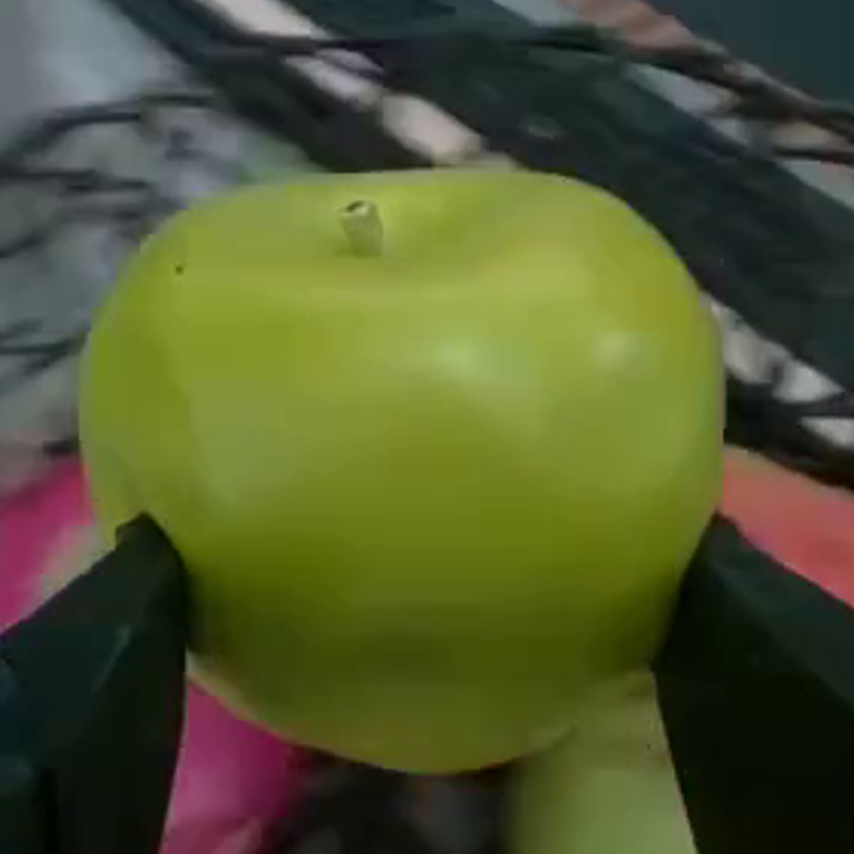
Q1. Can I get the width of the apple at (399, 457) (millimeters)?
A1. I'd put it at 62 mm.

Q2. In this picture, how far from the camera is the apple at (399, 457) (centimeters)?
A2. The camera is 8.3 cm from the apple at (399, 457).

